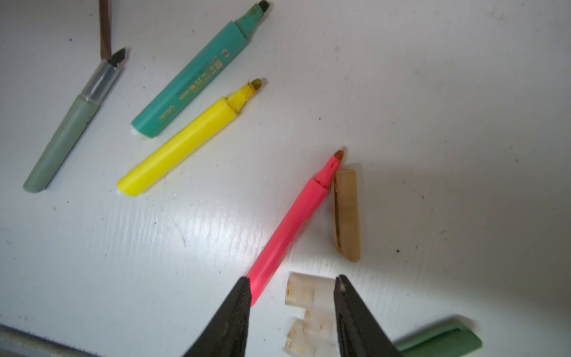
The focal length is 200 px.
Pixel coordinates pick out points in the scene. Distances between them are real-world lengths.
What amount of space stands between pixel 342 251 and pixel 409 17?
15.2 centimetres

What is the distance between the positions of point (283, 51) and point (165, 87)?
0.285ft

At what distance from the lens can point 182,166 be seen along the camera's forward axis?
14.4cm

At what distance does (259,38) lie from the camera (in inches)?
5.41

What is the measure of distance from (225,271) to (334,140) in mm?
119

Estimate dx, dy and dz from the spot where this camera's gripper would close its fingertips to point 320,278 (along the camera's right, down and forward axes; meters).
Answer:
(0.021, 0.019, 0.048)

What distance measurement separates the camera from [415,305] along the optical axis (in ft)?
0.461

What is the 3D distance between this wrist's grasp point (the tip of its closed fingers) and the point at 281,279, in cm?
5.5

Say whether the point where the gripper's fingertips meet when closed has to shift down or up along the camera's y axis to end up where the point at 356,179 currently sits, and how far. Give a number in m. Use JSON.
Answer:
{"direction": "up", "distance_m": 0.047}

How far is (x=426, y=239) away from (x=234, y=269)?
137 millimetres

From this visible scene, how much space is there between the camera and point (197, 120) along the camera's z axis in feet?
0.427

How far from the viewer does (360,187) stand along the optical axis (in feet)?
0.456

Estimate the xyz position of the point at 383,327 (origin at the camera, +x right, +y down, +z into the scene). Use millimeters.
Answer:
(65, 103, 143)

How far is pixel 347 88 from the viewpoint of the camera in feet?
0.446

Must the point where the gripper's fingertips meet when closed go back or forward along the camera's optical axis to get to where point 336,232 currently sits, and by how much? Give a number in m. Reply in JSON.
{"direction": "forward", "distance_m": 0.045}

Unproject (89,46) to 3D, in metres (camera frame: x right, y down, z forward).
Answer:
(-0.148, -0.086, 0.145)

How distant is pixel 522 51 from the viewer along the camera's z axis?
129mm

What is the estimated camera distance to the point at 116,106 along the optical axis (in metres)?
0.146

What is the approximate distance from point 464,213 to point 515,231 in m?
0.035

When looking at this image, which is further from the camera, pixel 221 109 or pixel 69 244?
pixel 69 244

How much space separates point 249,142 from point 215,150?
0.085 ft

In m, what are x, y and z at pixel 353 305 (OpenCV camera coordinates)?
(0.022, 0.046, 0.073)

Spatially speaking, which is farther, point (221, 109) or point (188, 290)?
point (188, 290)

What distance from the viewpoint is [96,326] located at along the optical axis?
0.154 metres
